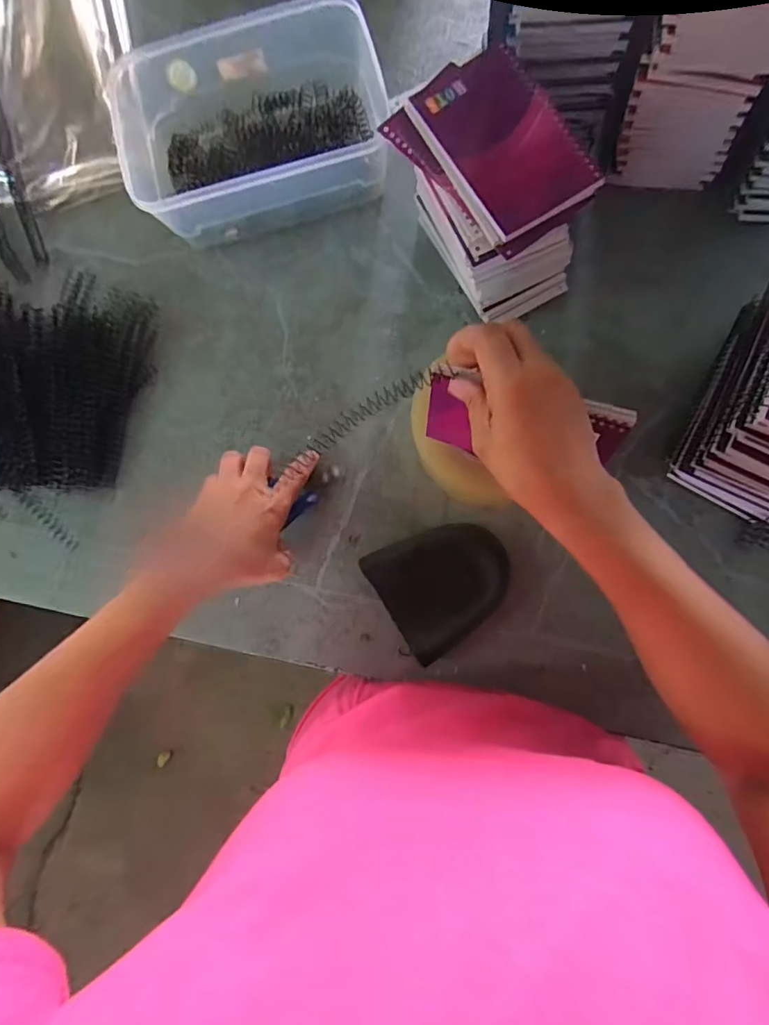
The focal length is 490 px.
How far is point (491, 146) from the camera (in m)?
0.34
